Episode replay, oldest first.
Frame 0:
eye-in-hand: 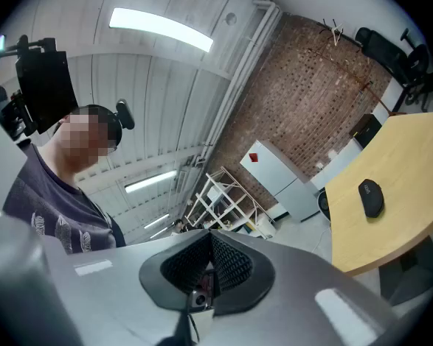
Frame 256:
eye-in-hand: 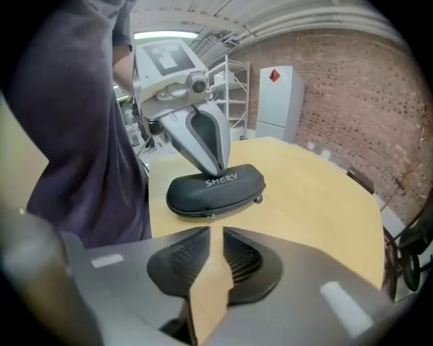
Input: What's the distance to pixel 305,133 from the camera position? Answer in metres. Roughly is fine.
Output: 1.3 metres
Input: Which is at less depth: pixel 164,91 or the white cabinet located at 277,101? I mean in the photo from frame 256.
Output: Pixel 164,91
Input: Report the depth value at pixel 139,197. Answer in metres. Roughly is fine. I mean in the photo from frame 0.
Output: 2.5 metres
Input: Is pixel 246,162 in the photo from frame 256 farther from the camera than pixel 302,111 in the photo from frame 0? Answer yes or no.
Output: No
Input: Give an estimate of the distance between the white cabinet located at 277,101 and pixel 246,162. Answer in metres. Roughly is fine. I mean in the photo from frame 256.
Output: 1.4 metres
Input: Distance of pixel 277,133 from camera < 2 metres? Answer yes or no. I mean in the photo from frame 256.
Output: Yes
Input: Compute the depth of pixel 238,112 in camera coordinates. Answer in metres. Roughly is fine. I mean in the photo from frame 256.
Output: 2.4 metres
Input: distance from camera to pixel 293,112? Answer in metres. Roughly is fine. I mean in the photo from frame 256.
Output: 1.1 metres
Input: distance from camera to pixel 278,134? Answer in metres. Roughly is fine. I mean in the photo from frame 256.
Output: 1.3 metres
